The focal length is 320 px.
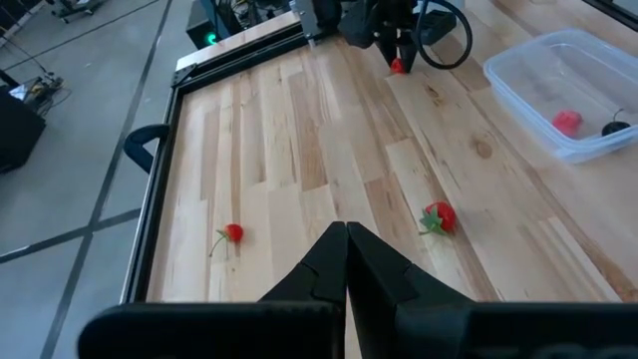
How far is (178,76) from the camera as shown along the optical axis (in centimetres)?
73.8

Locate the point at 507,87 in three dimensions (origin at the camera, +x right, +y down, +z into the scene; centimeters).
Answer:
(25.6, -13.1, 44.0)

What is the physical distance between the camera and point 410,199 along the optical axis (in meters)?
0.39

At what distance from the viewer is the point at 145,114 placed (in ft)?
8.29

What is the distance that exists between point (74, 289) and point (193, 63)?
1.59 meters

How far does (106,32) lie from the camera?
160.37 inches

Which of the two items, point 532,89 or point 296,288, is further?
point 532,89

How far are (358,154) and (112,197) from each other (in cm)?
209.8

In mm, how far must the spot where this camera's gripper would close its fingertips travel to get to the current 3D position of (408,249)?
263

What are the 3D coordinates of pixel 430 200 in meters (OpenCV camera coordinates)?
(0.128, 0.021, 0.378)

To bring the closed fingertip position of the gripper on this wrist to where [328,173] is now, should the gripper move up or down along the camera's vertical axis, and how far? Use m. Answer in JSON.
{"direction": "up", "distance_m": 0.033}

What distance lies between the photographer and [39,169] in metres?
2.55

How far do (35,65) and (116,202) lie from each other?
10.714ft

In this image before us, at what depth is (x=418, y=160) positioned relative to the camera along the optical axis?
41.7 cm

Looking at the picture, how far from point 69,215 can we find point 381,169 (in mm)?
2380

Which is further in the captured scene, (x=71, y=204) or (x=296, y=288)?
(x=71, y=204)

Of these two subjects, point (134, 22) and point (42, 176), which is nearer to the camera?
point (42, 176)

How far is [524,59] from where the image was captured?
0.46m

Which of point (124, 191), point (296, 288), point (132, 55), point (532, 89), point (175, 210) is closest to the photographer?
point (296, 288)

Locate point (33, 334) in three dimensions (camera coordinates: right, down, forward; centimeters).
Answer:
(-142.1, 74.9, 158.0)

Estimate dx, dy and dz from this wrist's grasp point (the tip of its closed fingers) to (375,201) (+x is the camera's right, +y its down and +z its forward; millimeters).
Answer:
(57, 5, 292)

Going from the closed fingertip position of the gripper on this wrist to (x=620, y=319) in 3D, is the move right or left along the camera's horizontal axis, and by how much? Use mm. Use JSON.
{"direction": "right", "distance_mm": 23}

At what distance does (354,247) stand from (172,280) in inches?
16.36

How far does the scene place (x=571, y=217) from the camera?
12.50 inches

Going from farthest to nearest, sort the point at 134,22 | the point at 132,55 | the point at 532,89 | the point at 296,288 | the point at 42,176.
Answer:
the point at 134,22 > the point at 132,55 > the point at 42,176 > the point at 532,89 > the point at 296,288

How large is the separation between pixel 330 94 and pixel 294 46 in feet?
0.65

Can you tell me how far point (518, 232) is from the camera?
325 millimetres
